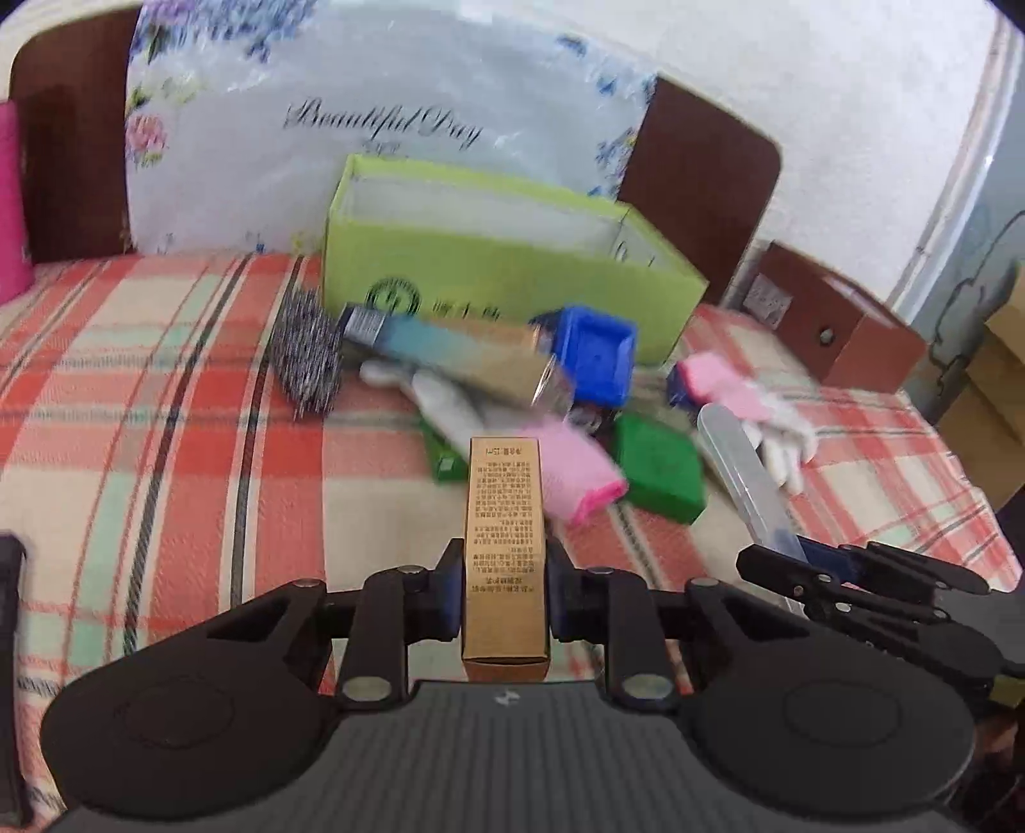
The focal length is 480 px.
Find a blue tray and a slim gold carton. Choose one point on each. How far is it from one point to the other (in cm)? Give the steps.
Blue tray: at (595, 352), depth ≈ 28.0 cm
Slim gold carton: at (507, 550), depth ≈ 12.7 cm
Gap across the image ≈ 9.7 cm
Depth gap = 28.0 − 12.7 = 15.3 cm
Total distance = √(gap across the image² + depth gap²) = √(9.7² + 15.3²) = 18.1 cm
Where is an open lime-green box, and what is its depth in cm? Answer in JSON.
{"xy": [512, 269], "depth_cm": 29.6}
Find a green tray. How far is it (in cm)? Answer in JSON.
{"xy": [660, 465], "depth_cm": 27.7}
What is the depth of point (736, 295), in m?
0.60
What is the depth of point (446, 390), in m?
0.25
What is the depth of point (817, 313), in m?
0.48
